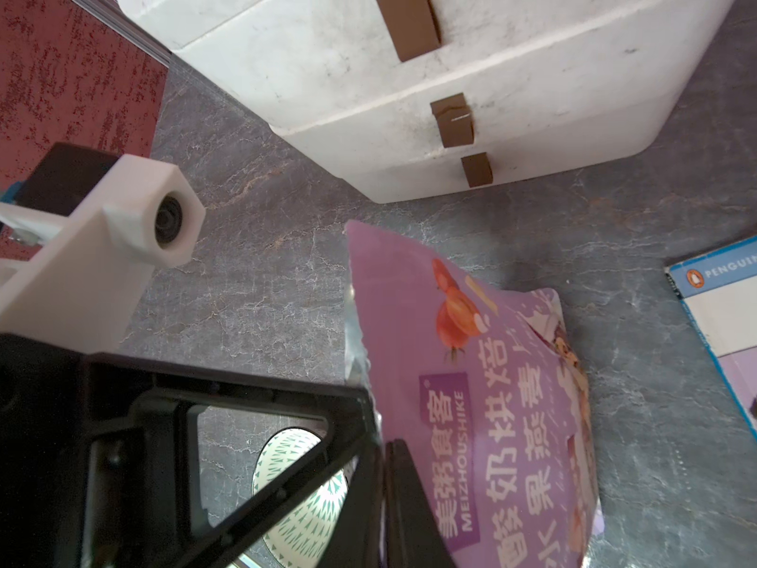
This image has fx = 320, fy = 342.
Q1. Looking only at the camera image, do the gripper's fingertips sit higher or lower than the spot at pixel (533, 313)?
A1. Lower.

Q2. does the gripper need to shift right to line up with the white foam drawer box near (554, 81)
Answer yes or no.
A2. Yes.

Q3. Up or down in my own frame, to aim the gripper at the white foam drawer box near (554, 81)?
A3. Up.

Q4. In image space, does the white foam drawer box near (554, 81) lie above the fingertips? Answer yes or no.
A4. Yes.

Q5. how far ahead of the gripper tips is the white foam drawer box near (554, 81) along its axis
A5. About 15 cm.

